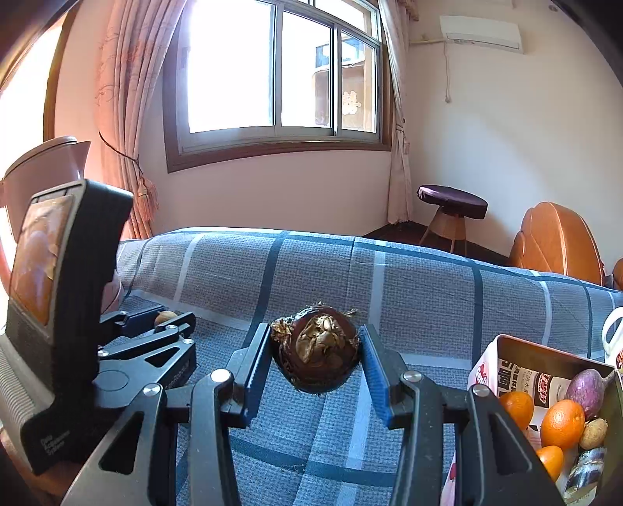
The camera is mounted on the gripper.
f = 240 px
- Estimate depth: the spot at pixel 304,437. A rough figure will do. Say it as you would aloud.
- One hundred thirty-one millimetres.
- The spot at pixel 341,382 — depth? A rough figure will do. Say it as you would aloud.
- One hundred one millimetres.
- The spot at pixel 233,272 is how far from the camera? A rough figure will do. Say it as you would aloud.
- Two hundred thirty-six millimetres.
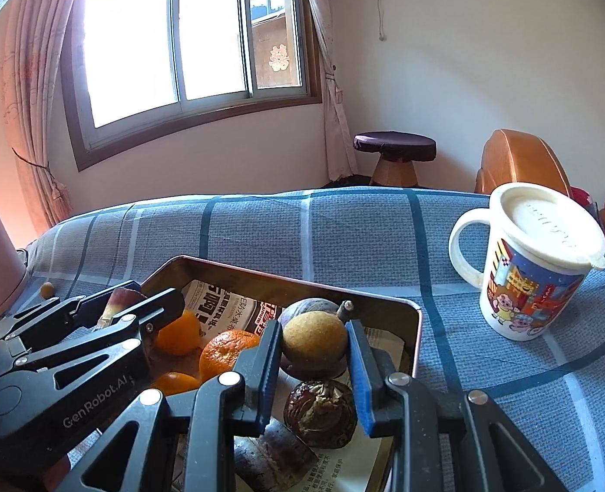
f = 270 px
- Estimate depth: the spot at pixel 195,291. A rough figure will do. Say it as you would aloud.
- Two hundred twenty-five millimetres.
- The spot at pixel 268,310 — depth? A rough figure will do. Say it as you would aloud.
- Two hundred three millimetres.
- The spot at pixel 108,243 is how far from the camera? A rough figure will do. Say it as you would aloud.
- Two hundred eighty-one millimetres.
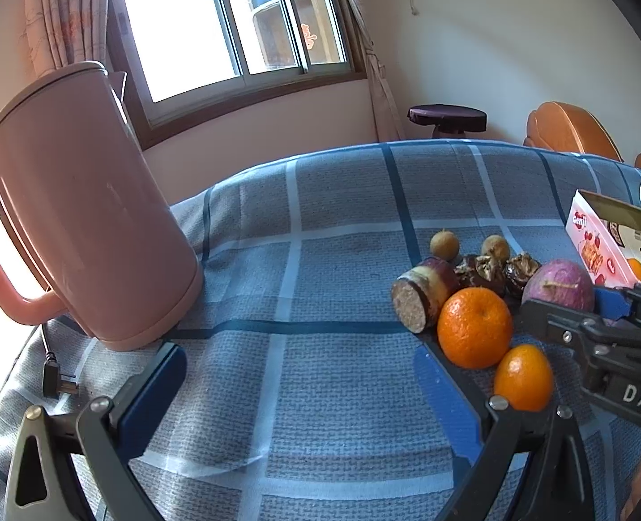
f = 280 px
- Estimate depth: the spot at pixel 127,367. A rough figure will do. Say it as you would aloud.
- One hundred seventy millimetres.
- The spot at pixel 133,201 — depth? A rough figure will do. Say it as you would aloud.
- One hundred seventy-two millimetres.
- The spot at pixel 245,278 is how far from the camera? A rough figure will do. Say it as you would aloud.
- Two hundred twenty-nine millimetres.
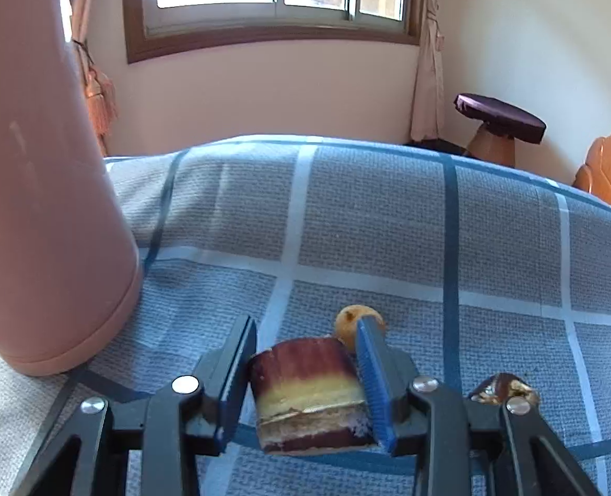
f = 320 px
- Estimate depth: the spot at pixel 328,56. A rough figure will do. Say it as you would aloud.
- One thousand two hundred twenty-three millimetres.
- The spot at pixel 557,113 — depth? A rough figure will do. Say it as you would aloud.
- One thousand five hundred sixty-eight millimetres.
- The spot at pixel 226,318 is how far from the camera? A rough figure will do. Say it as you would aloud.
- One hundred seventy-one millimetres.
